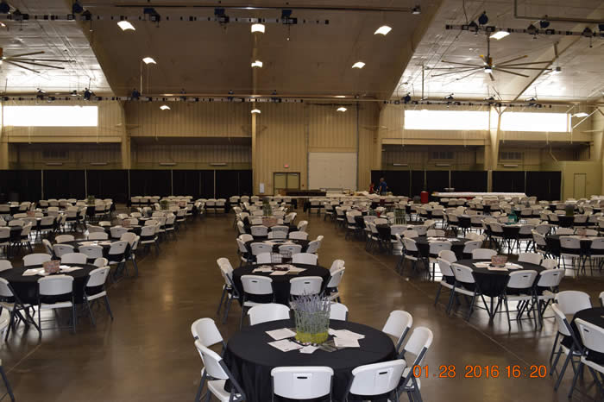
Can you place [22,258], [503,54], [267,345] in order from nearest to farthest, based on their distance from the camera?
[267,345]
[22,258]
[503,54]

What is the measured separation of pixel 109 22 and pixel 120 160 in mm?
10321

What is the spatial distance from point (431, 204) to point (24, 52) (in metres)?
17.5

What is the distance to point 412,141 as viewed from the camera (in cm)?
2802

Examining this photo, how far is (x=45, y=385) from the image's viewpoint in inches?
179

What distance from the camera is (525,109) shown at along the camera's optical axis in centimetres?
2859

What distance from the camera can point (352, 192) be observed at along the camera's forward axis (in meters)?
25.0

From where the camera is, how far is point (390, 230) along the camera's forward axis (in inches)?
448

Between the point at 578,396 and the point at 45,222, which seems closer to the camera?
the point at 578,396

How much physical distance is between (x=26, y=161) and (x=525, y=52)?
26.9 meters

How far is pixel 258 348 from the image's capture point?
3.54 m

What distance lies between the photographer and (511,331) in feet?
20.1

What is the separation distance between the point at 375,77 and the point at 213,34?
335 inches

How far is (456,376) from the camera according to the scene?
4.77m

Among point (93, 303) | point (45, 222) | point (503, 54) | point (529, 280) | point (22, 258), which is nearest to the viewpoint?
point (529, 280)

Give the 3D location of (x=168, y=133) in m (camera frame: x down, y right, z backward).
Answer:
(-3.70, -7.27, -27.14)

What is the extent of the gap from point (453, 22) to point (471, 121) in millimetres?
10459

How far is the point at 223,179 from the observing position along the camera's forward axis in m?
28.5

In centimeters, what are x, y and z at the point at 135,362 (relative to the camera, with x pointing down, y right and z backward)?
(167, -172, -512)

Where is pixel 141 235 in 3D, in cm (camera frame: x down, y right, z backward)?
(76, -357, -1102)

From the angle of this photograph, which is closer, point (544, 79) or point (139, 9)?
point (139, 9)

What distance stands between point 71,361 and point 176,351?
3.47 ft
